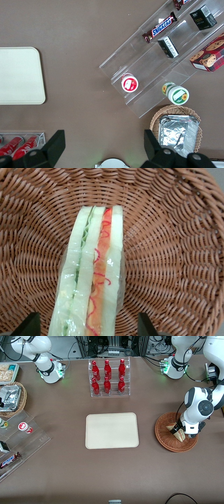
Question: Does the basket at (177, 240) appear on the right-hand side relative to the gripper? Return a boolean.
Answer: true

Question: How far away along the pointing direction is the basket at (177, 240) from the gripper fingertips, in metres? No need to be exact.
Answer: About 0.06 m.

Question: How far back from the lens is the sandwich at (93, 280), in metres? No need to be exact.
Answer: Approximately 0.14 m.

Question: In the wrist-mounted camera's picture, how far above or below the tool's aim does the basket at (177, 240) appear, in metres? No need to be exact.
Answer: About 0.07 m up.

